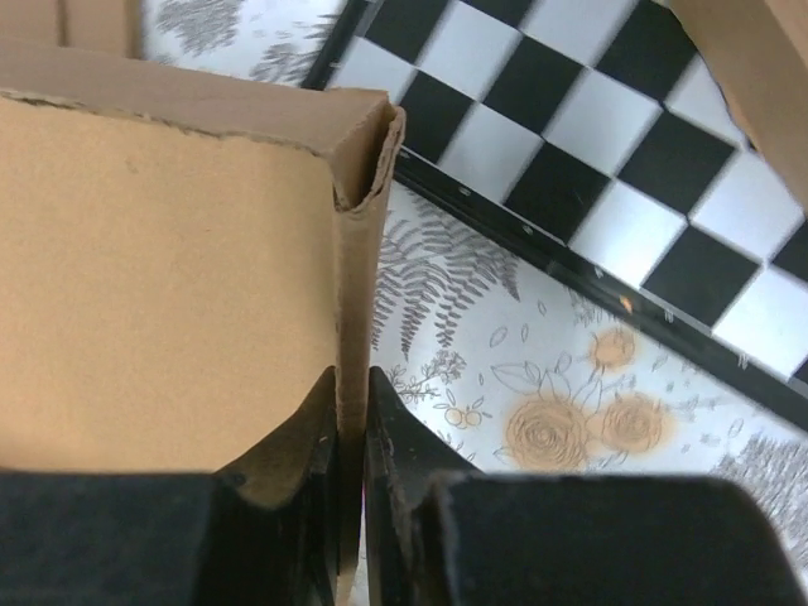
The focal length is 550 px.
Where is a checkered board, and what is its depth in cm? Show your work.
Position in the image: (572, 131)
Edge pixels: (592, 280), (714, 81)
Apparent size = sqrt((714 - 592)^2 + (280 - 81)^2) = 233 px
Actual size ≈ 9.6 cm
Distance = focal length * actual size / apparent size = 550 * 9.6 / 233 = 22.7 cm
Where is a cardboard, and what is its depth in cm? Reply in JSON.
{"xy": [794, 51], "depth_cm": 17.9}
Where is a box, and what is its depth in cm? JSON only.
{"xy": [100, 215], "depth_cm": 16.4}
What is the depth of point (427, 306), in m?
0.295
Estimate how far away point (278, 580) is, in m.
0.046
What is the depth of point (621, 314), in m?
0.247
